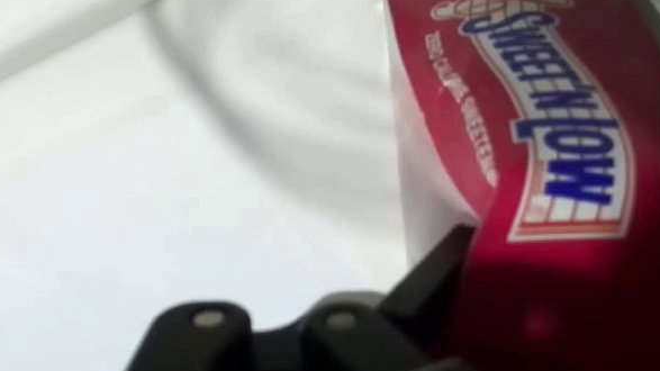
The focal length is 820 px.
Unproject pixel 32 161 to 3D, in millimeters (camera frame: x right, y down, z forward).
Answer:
(-104, -9, 310)

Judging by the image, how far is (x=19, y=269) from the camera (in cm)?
34.1

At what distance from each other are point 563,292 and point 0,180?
0.241 metres

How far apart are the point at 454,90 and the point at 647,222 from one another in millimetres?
52

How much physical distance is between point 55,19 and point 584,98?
199mm

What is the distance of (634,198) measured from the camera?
14.2cm

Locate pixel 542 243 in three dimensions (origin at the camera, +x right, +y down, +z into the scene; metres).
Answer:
(0.036, 0.010, 0.138)

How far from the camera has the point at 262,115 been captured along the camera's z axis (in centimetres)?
28.8

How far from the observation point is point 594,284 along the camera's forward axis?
5.20 inches

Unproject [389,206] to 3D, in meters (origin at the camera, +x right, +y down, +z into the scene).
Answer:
(0.022, 0.008, 0.303)

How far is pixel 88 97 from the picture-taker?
0.291m

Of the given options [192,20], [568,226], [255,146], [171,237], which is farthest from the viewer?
[171,237]

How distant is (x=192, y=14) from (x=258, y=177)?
0.064 metres

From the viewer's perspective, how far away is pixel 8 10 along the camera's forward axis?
30.0 cm

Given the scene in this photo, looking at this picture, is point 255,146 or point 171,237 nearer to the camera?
point 255,146

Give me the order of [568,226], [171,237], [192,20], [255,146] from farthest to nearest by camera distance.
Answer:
1. [171,237]
2. [255,146]
3. [192,20]
4. [568,226]

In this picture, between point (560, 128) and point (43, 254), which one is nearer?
point (560, 128)

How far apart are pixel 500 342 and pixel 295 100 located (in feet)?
0.547

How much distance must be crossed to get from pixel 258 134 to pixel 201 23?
4.3 cm

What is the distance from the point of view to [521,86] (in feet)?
0.544

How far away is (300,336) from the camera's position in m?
0.125

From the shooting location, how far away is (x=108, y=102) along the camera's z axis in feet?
0.957

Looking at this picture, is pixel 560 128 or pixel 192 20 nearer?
pixel 560 128
